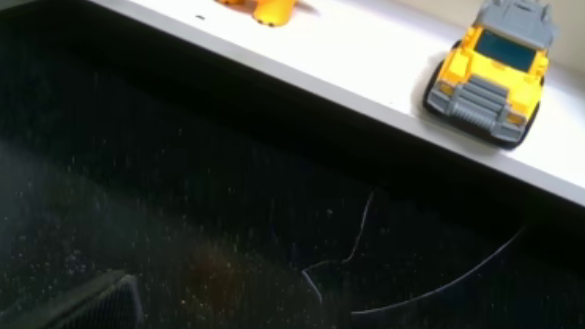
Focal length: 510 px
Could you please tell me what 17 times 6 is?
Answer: It's 102.
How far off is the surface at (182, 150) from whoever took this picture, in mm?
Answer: 382 mm.
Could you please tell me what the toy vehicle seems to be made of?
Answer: It seems to be made of plastic.
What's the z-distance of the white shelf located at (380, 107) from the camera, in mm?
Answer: 305 mm.
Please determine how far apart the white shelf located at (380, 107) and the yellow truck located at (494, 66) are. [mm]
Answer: 71 mm.
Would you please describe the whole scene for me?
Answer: A toy vehicle stands towards the right on a pale, flat surface, and part of an orange object shows at the top edge. Below the surface's edge is a large dark area with small specks and a couple of thin, light curved lines.
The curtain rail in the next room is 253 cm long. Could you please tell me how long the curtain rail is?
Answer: The curtain rail is 253 cm long.
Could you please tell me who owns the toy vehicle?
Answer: Sorry, I can't tell from the photo.
